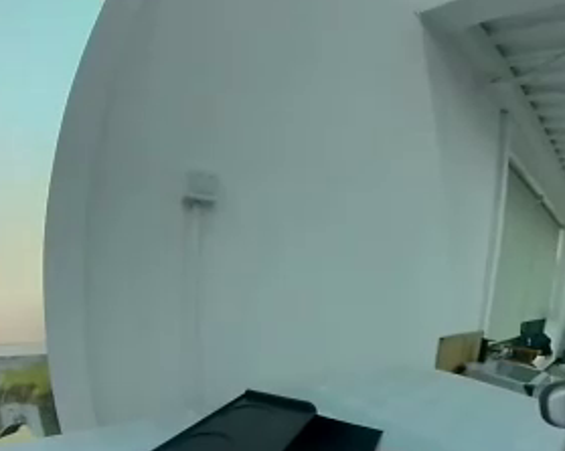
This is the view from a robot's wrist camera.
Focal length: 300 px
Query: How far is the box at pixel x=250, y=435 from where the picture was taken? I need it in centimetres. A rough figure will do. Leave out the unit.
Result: 37
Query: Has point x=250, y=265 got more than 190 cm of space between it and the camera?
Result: No.
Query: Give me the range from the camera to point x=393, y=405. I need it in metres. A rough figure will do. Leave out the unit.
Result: 0.57
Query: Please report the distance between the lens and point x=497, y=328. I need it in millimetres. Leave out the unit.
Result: 2339
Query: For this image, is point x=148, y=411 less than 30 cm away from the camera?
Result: No.
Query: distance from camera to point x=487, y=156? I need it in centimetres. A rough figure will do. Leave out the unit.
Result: 183
